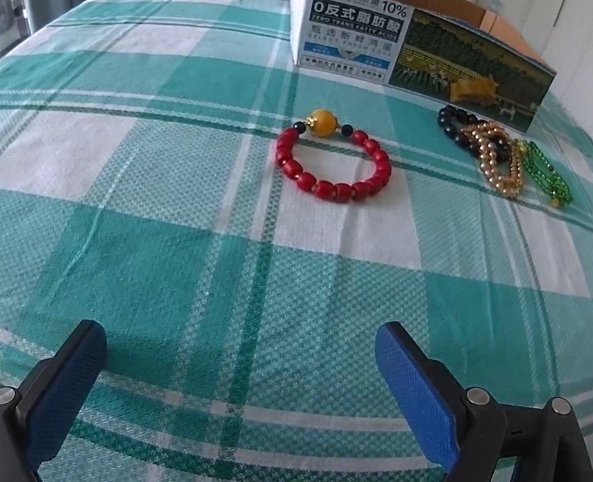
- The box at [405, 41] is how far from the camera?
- About 0.242 m.
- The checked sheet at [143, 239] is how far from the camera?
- About 0.136 m.
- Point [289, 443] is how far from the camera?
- About 0.103 m.
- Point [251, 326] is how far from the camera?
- About 0.126 m.
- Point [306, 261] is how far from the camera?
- About 0.148 m.
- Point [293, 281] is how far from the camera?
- About 0.141 m.
